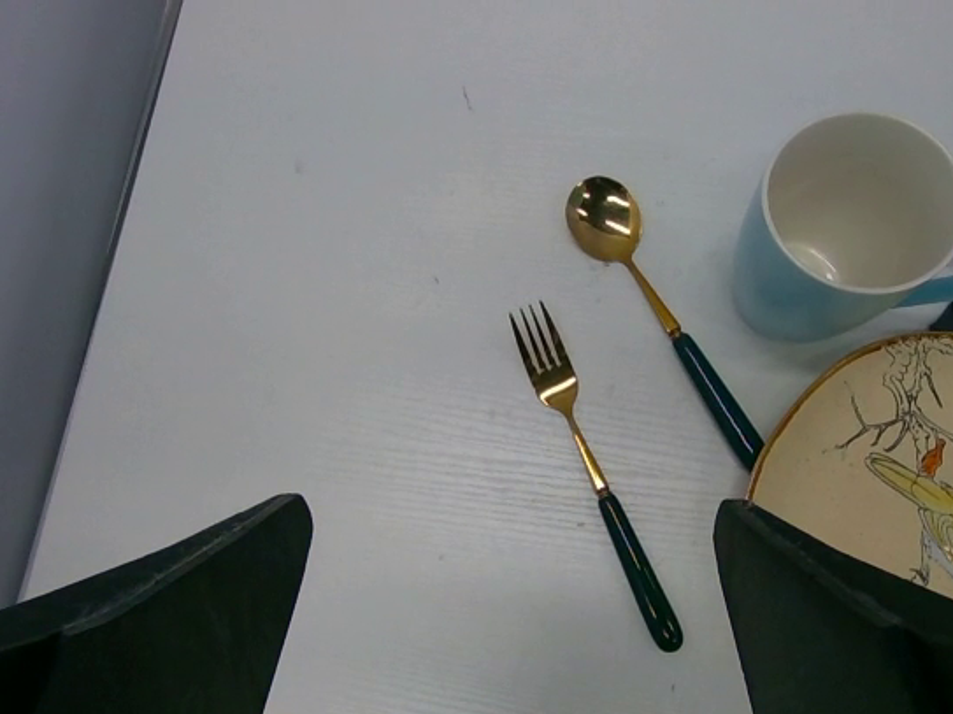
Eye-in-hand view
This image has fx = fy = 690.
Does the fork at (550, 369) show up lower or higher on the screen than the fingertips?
In the image, the fork at (550, 369) appears higher than the fingertips.
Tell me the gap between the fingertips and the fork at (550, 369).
22.8 cm away.
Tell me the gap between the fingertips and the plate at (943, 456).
28.8 cm away.
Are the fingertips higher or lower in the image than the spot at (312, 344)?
The fingertips are lower in the image.
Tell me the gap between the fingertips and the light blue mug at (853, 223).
27.5 cm away.
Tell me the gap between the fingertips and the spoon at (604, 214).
26.0 cm away.
